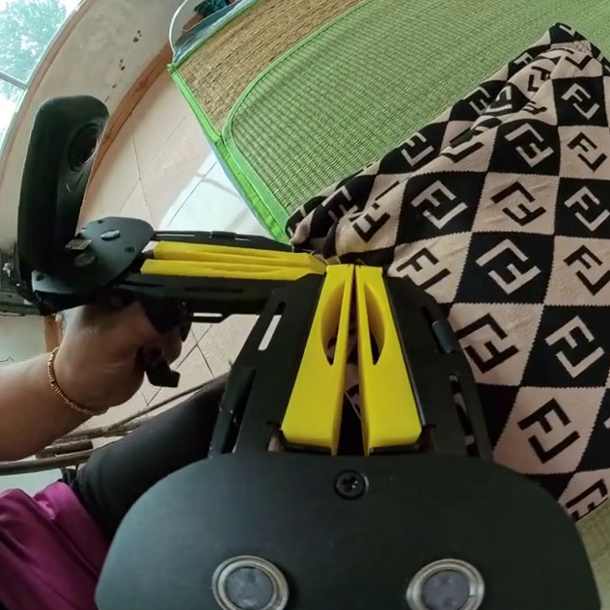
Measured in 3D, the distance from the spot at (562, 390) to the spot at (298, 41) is 0.544 m.
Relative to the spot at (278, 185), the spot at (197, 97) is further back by 0.086 m.
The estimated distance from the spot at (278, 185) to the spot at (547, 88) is 0.298 m.
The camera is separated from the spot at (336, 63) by 0.277 m.
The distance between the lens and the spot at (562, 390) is 0.110 m.
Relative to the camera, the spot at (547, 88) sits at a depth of 0.114 m.
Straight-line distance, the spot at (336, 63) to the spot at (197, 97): 0.268 m.
